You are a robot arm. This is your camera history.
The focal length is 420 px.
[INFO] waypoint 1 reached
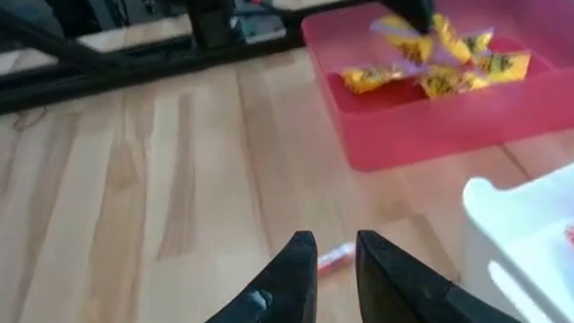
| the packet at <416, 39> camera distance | 33.7 centimeters |
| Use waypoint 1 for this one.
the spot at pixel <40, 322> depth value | 29.7 centimeters |
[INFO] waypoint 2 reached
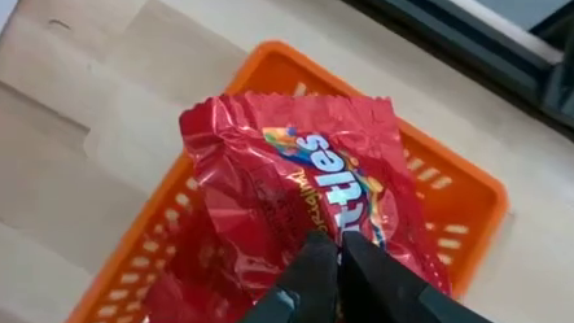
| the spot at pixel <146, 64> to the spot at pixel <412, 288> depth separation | 14.5 centimeters |
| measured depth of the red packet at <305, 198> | 13.0 centimeters |
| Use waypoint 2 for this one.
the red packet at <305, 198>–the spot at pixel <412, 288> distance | 6.1 centimeters |
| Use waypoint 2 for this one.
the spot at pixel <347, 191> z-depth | 13.7 centimeters |
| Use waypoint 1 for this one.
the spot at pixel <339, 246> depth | 30.2 centimeters |
